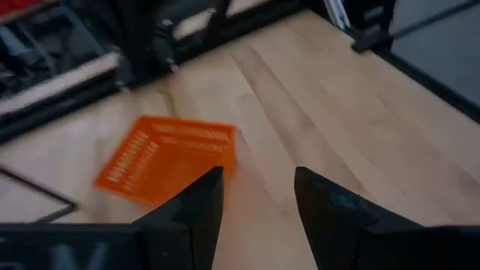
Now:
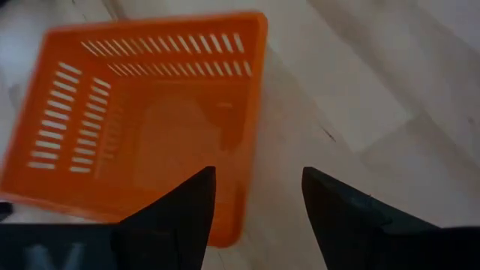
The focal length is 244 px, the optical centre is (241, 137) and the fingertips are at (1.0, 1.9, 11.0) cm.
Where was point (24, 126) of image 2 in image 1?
[113, 157]
